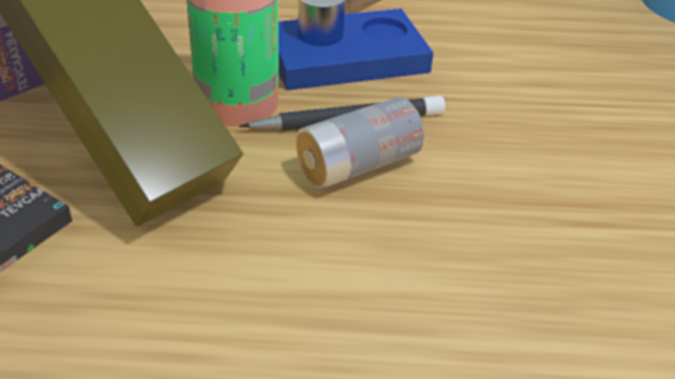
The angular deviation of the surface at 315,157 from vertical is 4°.
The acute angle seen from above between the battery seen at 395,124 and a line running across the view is 32°.
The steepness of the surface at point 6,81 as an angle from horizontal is 90°.
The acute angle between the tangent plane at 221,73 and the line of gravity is 0°.
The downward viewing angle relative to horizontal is 41°.
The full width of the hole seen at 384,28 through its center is 3.0 centimeters.
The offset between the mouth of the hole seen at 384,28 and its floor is 0.5 centimeters.
